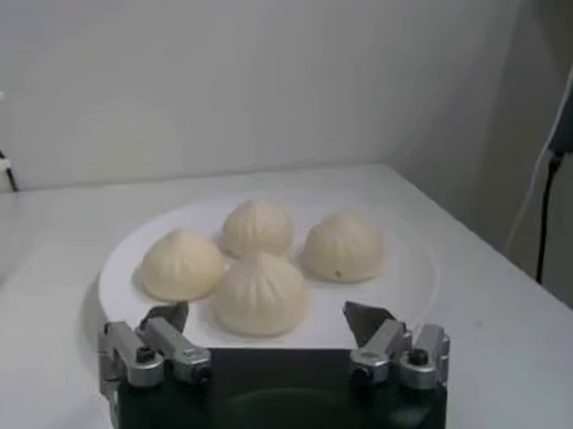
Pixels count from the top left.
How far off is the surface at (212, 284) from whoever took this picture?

about 0.373 meters

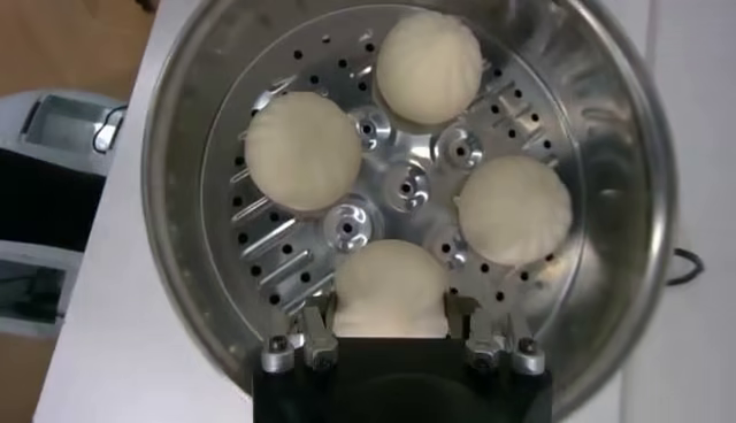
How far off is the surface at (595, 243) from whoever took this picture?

about 0.258 meters

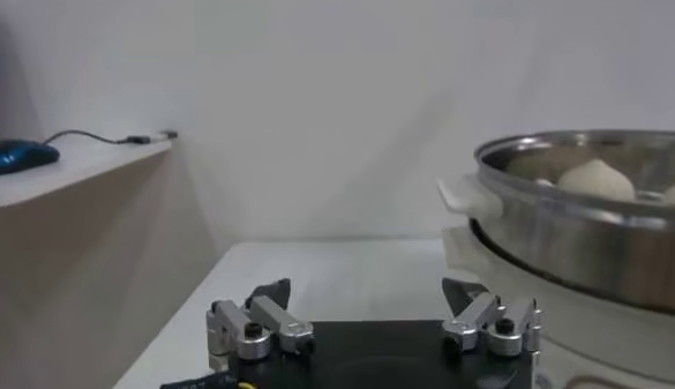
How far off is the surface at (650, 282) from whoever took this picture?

about 0.233 meters

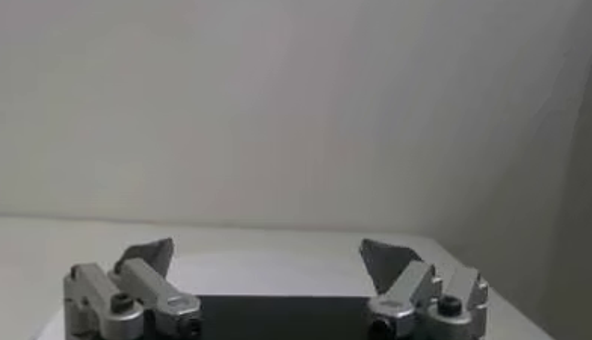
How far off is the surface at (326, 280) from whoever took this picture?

about 0.497 meters

